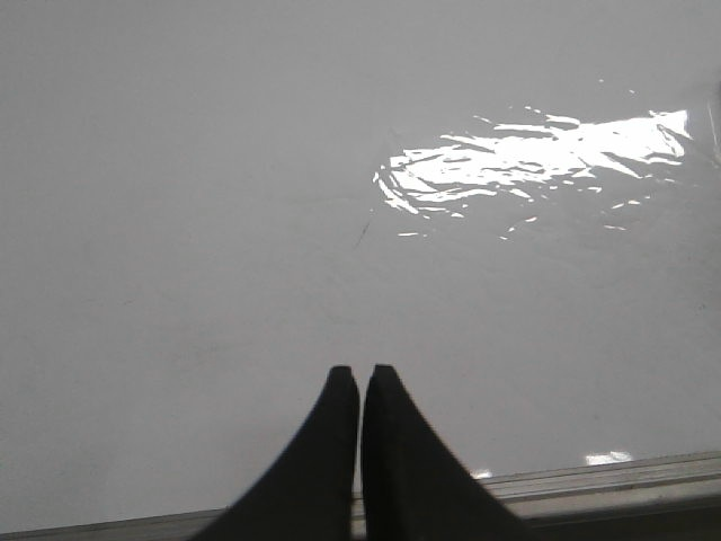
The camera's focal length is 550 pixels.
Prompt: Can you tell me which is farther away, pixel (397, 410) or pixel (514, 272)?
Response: Pixel (514, 272).

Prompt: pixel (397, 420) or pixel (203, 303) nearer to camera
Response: Pixel (397, 420).

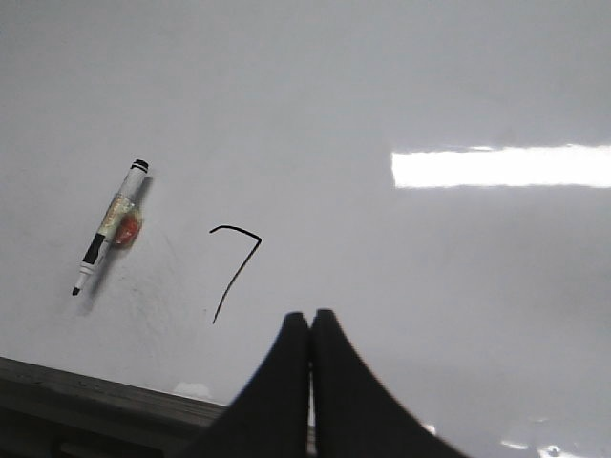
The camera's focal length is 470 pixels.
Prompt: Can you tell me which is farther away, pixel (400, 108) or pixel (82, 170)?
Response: Pixel (82, 170).

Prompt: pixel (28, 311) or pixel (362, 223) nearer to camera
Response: Pixel (362, 223).

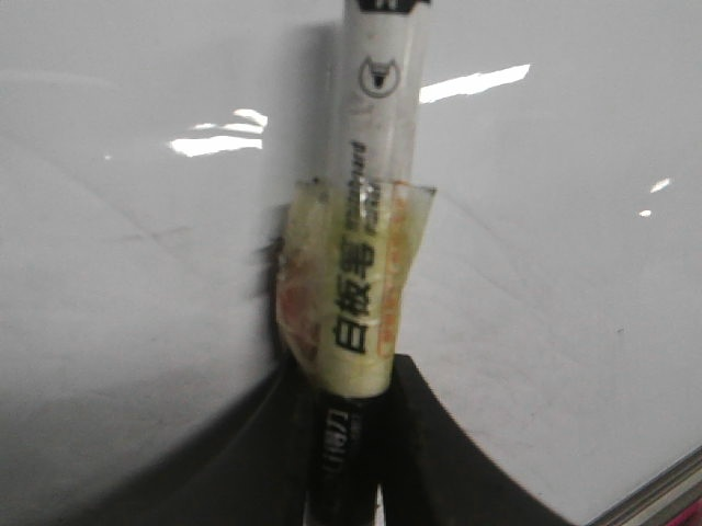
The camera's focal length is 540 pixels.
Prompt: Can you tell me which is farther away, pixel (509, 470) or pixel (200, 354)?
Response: Pixel (509, 470).

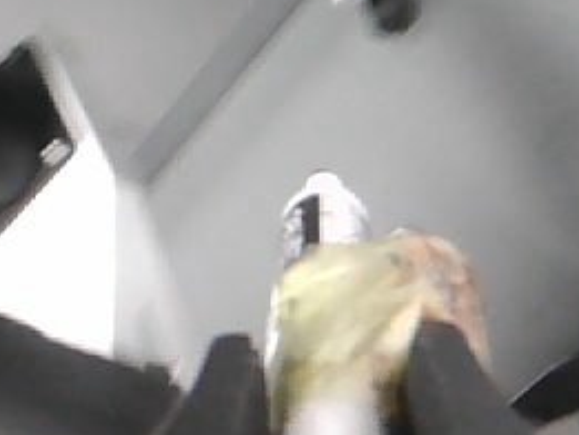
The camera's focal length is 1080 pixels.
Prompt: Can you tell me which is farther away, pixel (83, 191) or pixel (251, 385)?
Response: Pixel (83, 191).

